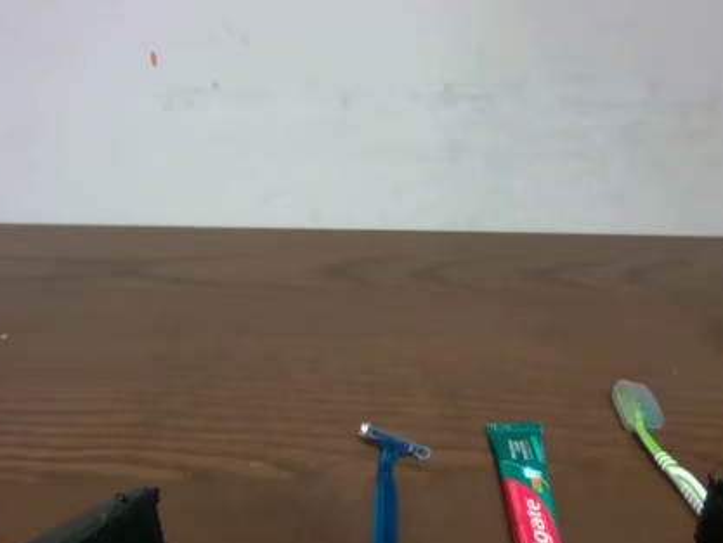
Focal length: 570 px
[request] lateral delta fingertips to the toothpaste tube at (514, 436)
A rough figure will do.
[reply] right: 0.06 meters
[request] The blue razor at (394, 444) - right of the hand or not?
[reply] nope
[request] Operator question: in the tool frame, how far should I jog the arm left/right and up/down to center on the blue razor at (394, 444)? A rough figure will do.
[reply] left: 0.01 meters, then down: 0.15 meters
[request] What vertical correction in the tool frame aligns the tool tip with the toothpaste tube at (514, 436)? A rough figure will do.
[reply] down: 0.14 meters
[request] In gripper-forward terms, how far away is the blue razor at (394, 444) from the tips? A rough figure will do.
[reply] 0.20 meters
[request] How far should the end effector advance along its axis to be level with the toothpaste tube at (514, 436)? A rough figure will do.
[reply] 0.20 meters
